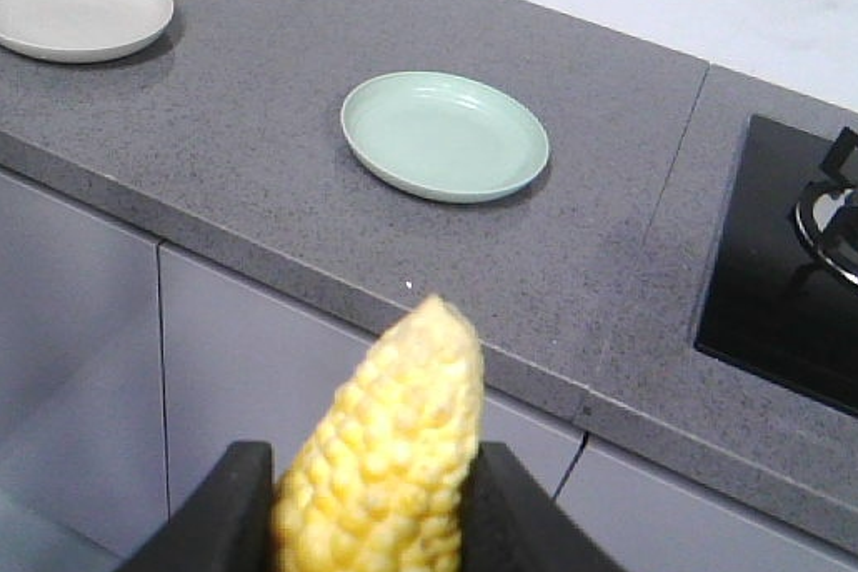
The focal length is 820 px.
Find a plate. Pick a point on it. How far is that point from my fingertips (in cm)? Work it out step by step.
Where the fingertips would meet: at (371, 504), depth ≈ 12.0 cm
Plate: at (440, 135), depth ≈ 79.9 cm
Forward = object depth − fingertip depth = 79.9 − 12.0 = 67.9 cm
Right of the fingertips ≈ 6.7 cm
Down from the fingertips ≈ -18.8 cm
Straight-line distance = √(forward² + right² + down²) = √(67.9² + 6.7² + (-18.8)²) = 70.8 cm
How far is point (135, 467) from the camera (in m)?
1.03
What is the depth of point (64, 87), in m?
0.78
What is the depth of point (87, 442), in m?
1.04
